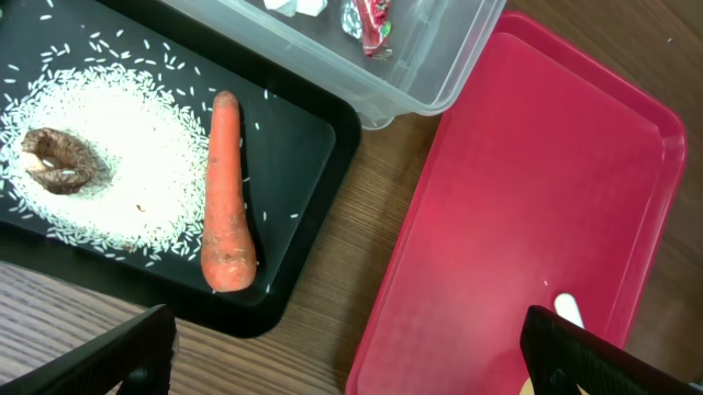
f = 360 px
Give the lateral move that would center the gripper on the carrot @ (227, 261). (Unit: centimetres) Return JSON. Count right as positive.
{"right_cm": -8.5}
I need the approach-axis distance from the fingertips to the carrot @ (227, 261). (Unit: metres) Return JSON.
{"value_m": 0.130}
